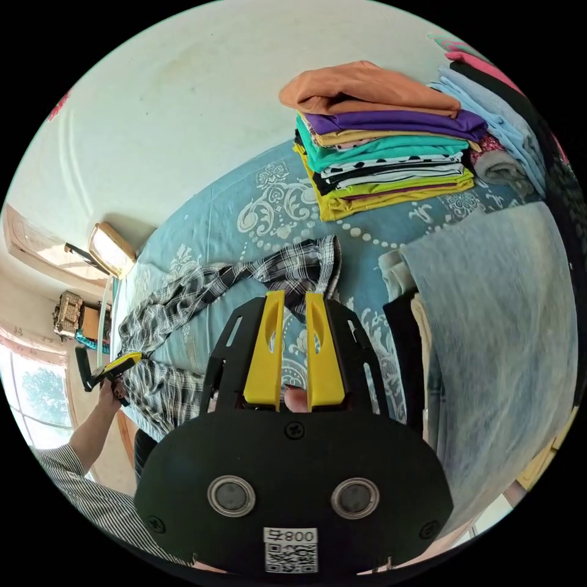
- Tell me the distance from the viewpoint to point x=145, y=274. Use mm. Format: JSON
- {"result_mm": 642}
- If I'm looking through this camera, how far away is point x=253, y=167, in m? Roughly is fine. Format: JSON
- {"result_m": 0.48}
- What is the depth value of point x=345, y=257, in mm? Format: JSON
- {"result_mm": 278}
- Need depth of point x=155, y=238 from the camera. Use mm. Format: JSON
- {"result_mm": 692}
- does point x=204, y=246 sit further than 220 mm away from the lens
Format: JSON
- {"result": true}
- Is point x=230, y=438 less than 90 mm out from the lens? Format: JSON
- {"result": true}
